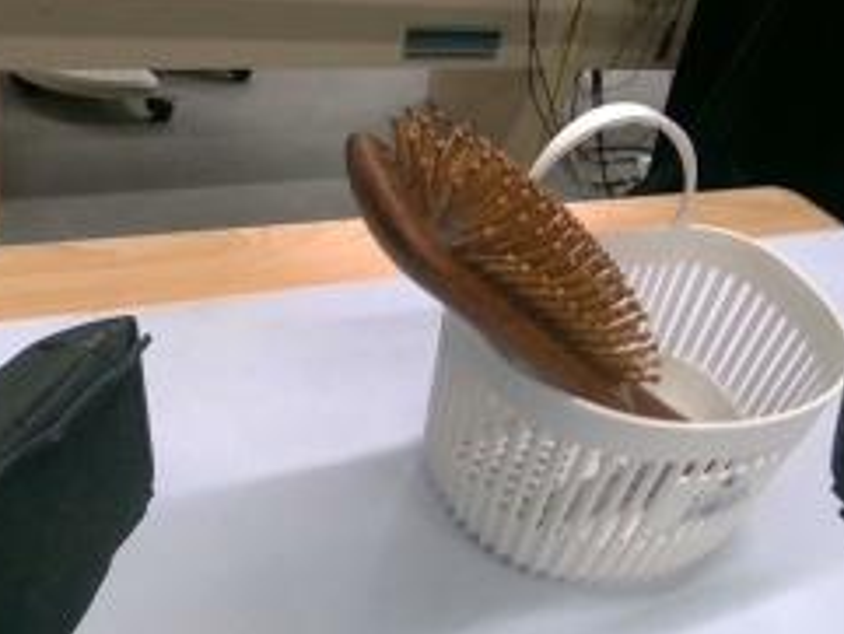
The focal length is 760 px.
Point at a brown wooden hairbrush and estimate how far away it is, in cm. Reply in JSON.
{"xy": [474, 229], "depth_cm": 20.9}
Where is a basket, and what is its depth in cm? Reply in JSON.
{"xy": [597, 492], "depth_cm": 26.3}
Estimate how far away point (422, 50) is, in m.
1.537
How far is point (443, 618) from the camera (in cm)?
28.3
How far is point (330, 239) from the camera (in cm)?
50.4
